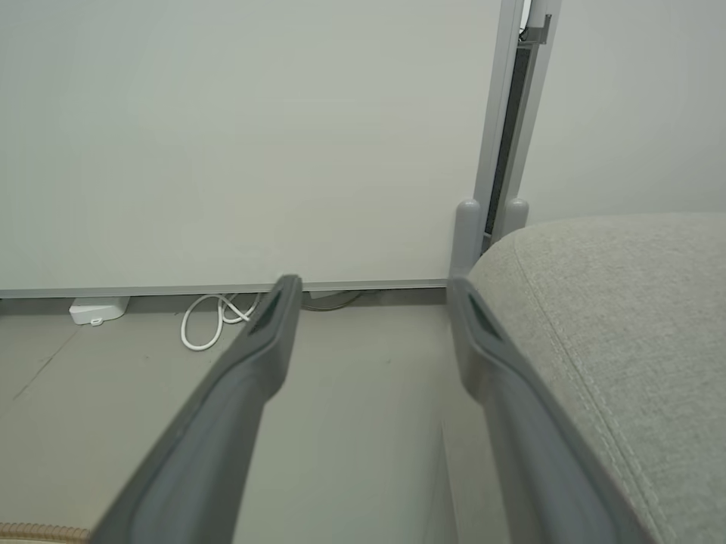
Query: Which has the larger depth value, point [353, 301] or the grey post at [467, 236]? Format: JSON
Result: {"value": "point [353, 301]"}
Query: Could you check which is nearer to the camera, the white adapter at [97, 309] or the seat at [653, 317]? Format: JSON
Result: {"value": "seat"}
Query: How far does the white adapter at [97, 309] sit from the seat at [653, 317] (cm)? Format: JSON
Result: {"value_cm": 87.7}
